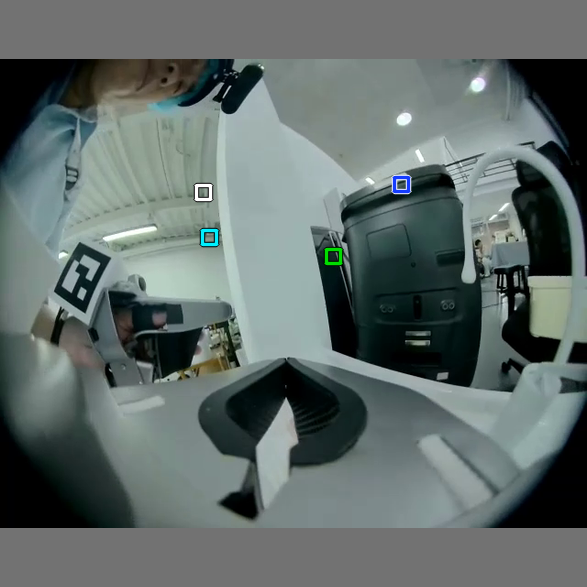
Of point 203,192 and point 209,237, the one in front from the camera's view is point 203,192.
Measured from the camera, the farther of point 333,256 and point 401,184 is point 333,256.
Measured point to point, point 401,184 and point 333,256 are 0.59 m apart.
